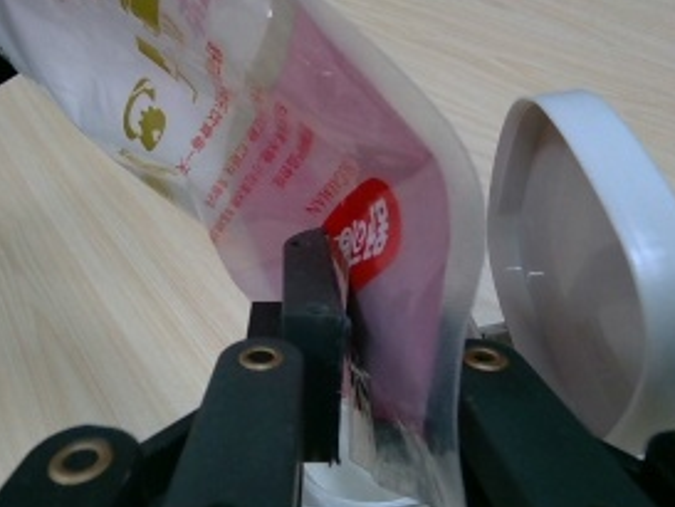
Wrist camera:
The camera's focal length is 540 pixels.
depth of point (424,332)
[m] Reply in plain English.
Relative to the camera, point (424,332) sits at a depth of 0.072 metres.
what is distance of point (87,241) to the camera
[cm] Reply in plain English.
From where the picture was taken, point (87,241) is about 36.5 centimetres away.
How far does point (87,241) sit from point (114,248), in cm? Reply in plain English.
A string stretched from point (114,248) to point (87,241) would measure 2.6 centimetres.
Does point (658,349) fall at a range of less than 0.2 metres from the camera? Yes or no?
Yes.
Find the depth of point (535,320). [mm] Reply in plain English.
Point (535,320) has a depth from the camera of 157 millimetres.
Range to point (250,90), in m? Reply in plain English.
Point (250,90) has a depth from the camera of 0.108 metres.
